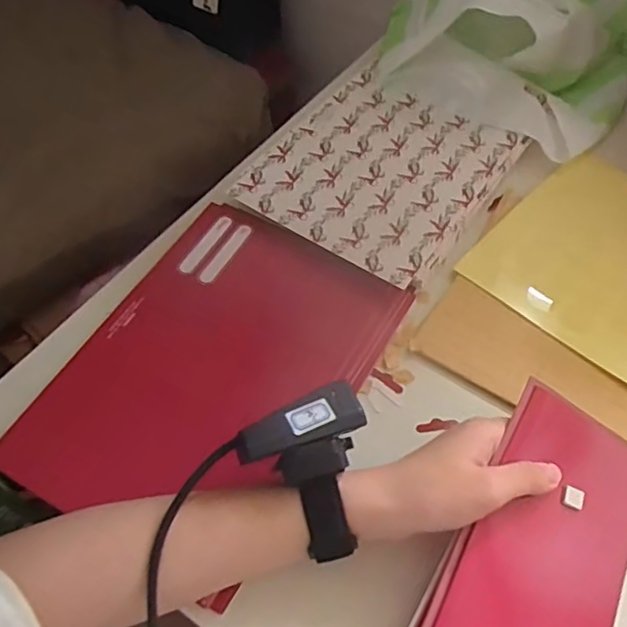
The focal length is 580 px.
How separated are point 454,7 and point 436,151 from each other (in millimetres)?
122

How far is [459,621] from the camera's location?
0.296 meters

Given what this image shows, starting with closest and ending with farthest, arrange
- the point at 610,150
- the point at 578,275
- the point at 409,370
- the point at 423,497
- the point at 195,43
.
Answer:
the point at 423,497, the point at 409,370, the point at 578,275, the point at 610,150, the point at 195,43

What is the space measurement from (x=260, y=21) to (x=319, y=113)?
16.27 inches

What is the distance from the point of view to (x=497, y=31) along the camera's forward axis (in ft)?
2.117

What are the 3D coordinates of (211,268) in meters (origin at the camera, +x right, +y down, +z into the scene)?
(-0.082, -0.037, 0.467)

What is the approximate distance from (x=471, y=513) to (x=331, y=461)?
0.078 metres

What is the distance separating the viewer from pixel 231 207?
503mm

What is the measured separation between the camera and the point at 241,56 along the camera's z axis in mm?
867

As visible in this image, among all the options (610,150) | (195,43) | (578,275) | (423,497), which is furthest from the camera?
(195,43)

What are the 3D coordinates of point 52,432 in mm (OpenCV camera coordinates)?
(-182, 83, 408)

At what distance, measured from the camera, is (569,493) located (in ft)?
1.090

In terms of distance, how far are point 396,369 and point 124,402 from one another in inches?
7.92

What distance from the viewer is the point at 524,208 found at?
50.0 centimetres

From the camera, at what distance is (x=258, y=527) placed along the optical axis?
0.311 meters

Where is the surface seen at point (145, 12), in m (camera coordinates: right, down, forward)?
(-0.259, -0.465, 0.893)

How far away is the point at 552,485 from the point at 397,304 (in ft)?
0.560

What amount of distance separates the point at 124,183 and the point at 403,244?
0.369m

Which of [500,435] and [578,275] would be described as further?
[578,275]

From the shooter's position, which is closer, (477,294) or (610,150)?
(477,294)

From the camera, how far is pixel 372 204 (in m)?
0.478

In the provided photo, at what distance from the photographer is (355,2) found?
0.838m

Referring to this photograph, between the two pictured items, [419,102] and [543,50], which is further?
[419,102]
